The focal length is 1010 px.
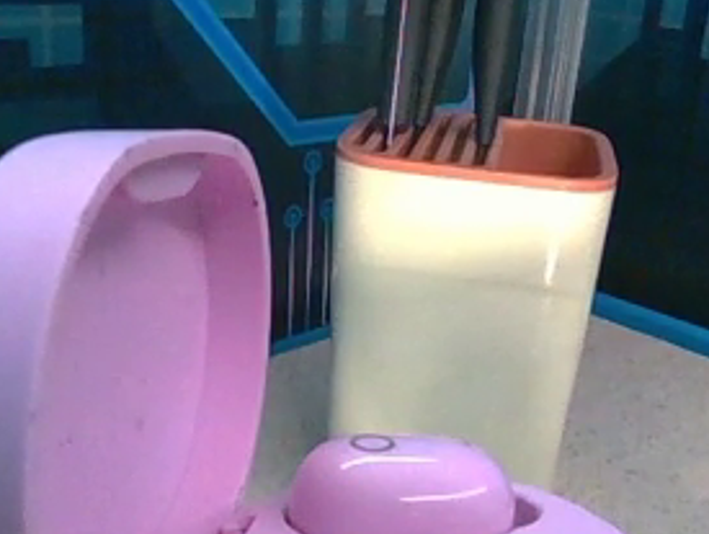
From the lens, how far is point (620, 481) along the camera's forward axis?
594 millimetres

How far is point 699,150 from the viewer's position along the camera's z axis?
840 mm

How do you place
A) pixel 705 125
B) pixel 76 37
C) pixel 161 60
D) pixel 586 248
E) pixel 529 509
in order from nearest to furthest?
pixel 529 509, pixel 586 248, pixel 76 37, pixel 161 60, pixel 705 125

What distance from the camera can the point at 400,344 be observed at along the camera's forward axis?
1.574 ft

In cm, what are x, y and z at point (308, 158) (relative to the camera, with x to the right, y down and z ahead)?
(-3.4, -7.9, 75.8)

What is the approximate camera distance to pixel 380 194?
45.7cm

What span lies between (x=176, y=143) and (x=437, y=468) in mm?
35

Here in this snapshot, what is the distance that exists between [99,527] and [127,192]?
0.082 ft

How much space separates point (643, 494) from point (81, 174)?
56.7 cm

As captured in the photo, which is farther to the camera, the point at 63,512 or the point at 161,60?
the point at 161,60

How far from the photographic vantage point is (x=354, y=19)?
0.75 metres

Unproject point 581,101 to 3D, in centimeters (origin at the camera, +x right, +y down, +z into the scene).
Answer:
(20.5, -14.7, 91.1)

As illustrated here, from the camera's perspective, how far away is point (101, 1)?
0.60 metres

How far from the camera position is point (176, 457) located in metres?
0.09

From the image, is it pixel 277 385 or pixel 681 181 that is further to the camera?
pixel 681 181

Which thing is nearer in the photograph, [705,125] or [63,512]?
[63,512]

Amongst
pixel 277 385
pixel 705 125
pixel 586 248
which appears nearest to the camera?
pixel 586 248

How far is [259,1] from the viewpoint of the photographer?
68.6 cm

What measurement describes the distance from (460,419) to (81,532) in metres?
0.43

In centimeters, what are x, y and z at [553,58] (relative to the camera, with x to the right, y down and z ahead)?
(17.6, -18.3, 89.9)

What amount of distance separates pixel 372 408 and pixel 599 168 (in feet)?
0.53

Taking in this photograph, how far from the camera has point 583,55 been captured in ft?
2.95

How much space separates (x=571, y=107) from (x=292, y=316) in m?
0.33
